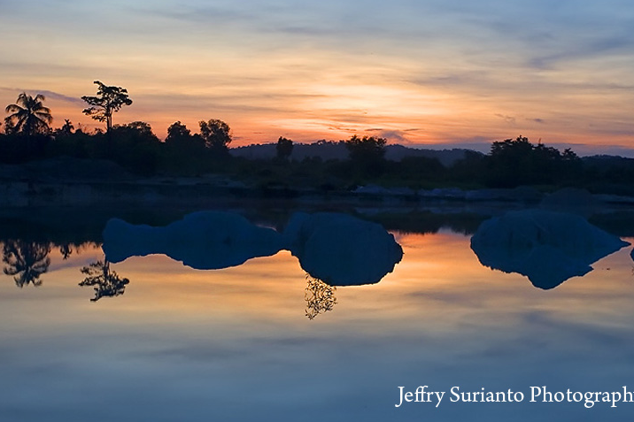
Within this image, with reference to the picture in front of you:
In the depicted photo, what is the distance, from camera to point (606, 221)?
31.9 metres

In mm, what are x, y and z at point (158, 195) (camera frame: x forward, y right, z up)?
(45587, -9162, 920)

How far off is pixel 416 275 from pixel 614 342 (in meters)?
5.87

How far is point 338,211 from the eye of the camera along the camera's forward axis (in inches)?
1263

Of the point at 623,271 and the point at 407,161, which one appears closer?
the point at 623,271

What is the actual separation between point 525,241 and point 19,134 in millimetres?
47772

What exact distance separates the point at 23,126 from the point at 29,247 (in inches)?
1700

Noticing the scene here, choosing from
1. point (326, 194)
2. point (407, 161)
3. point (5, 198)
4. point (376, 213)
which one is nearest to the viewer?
point (376, 213)

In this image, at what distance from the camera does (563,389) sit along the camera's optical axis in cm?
675

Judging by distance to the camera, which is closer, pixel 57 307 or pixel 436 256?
pixel 57 307

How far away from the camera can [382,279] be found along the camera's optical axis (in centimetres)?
1381

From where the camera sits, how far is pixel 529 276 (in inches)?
560

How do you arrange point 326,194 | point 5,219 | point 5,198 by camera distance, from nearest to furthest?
point 5,219 < point 5,198 < point 326,194

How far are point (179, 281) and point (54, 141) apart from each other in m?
49.4

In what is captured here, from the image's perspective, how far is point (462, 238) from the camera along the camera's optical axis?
74.2 feet

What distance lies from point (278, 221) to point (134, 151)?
3477cm

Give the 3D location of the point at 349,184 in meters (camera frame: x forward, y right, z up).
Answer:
(56.53, 2.32, 1.90)

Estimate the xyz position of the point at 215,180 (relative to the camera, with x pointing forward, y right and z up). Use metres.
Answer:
(55.50, -7.12, 2.12)

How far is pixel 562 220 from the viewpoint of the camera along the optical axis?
59.0 ft

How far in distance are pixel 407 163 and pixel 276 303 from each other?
204ft

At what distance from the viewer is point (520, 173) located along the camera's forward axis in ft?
194

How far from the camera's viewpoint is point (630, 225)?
3015cm

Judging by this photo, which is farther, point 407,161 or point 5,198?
point 407,161
